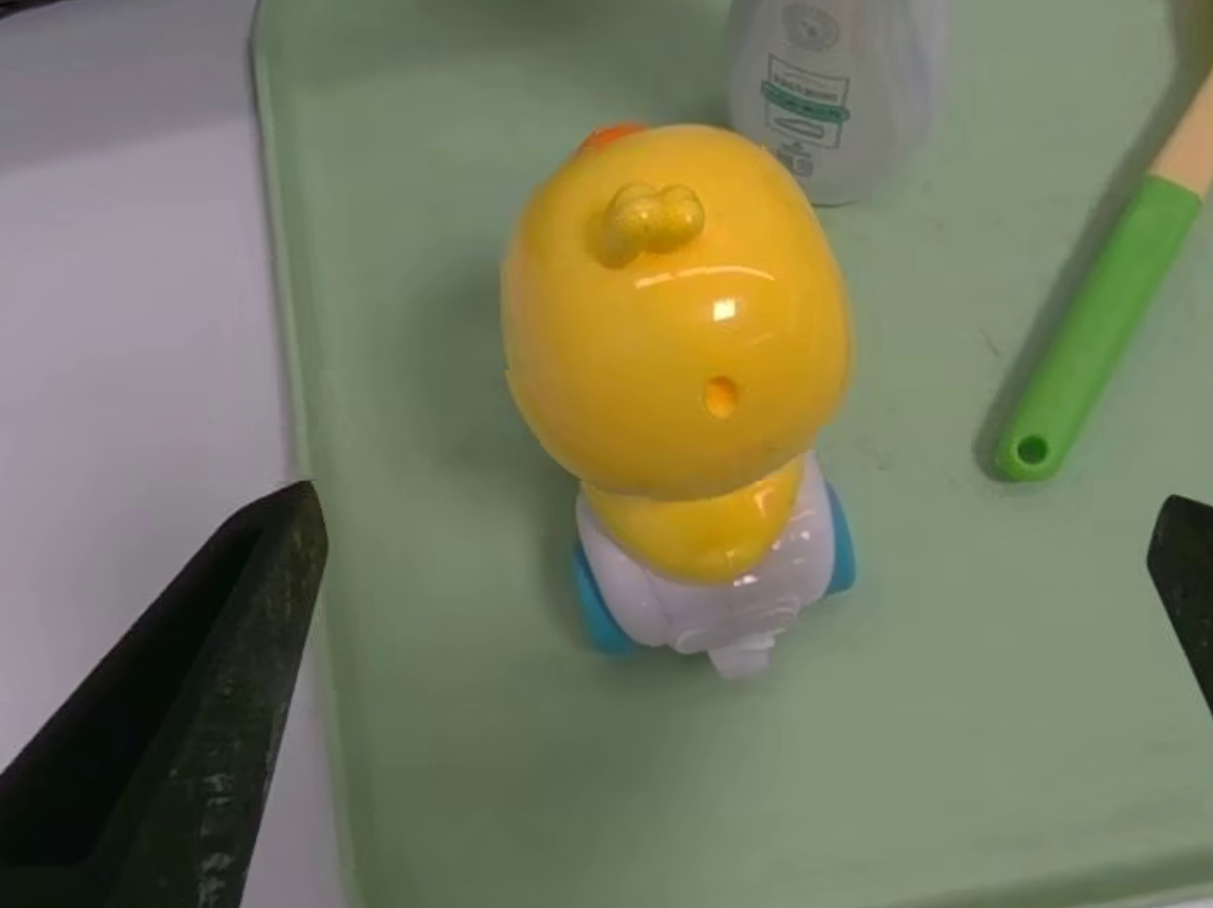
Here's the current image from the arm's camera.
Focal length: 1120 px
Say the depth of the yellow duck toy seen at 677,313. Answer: approximately 137mm
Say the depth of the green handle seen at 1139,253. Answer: approximately 245mm
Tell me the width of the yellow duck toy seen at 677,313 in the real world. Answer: approximately 44mm
